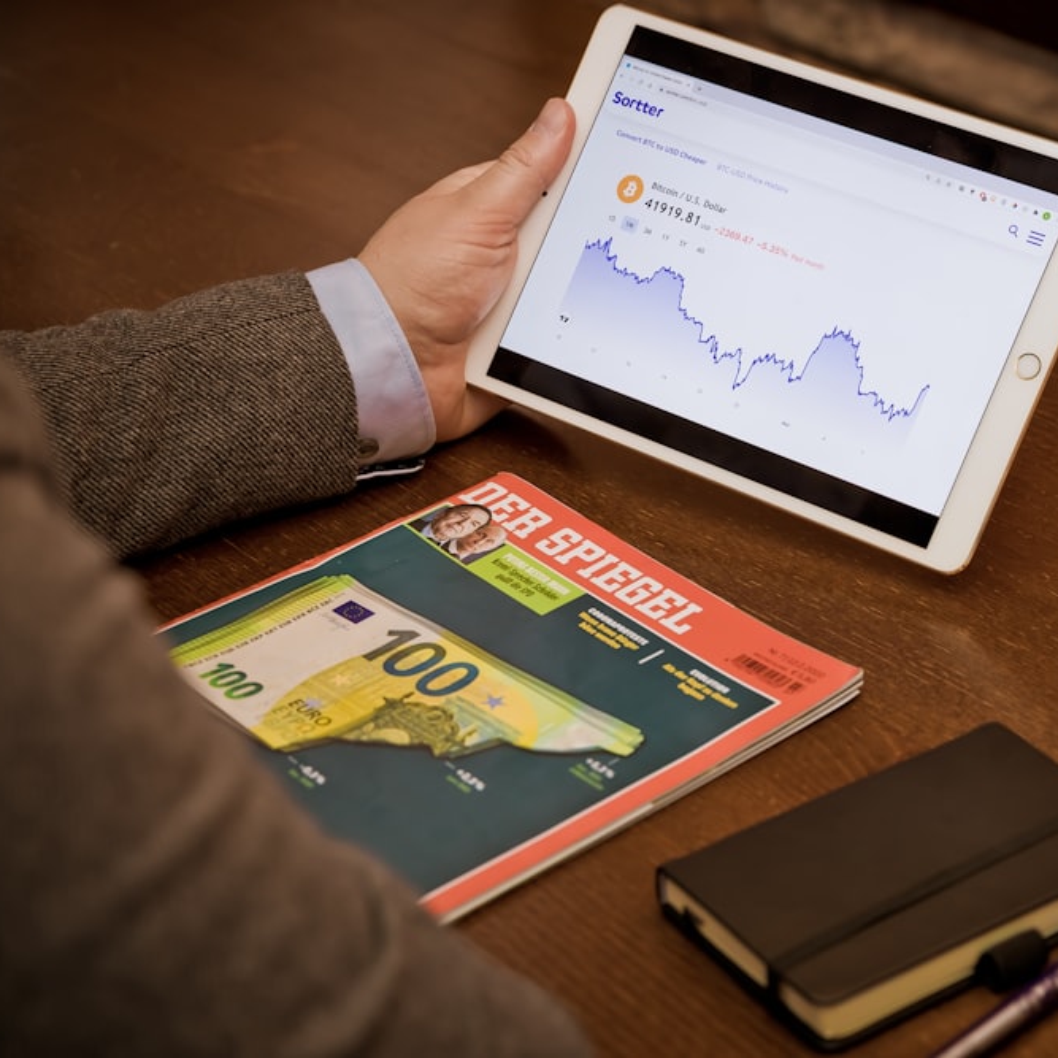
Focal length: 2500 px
Input: Could you tell me the width of the tablet screen? Give it in meters.
Output: It measures about 0.193 meters.
Input: Could you tell me the width of the tweed jacket sleeve at (x=192, y=410)? Give it in meters.
Output: It measures about 0.123 meters.
Input: Is it the black notebook at (x=904, y=881) or the tweed jacket sleeve at (x=192, y=410) that's closer to the camera?
Output: The black notebook, I think.
Input: Tell me the distance from the camera to the magazine. Give it in meters.
Output: Somewhere near 0.919 meters.
